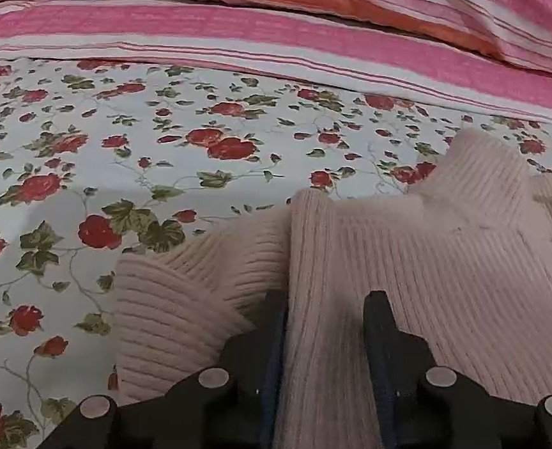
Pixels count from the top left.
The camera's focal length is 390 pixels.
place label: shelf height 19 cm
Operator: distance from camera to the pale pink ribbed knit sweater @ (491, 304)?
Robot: The camera is 12 centimetres from the pale pink ribbed knit sweater @ (491, 304).
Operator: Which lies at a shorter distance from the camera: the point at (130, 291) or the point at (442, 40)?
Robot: Going with the point at (130, 291).
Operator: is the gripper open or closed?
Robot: It looks at least partly open, with a gap between the two black fingers.
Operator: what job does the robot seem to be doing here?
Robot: It seems to be handling a piece of clothing on a bed, maybe to fold or pick it up.
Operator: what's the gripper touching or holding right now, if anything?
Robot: The black fingers are at a fold of pale pink ribbed fabric.
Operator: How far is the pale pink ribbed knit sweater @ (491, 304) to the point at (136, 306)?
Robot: That's roughly 12 centimetres.
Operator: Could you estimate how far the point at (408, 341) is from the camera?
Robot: That's 9 centimetres.
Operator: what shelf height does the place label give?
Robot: The label gives a shelf height of 19 cm.
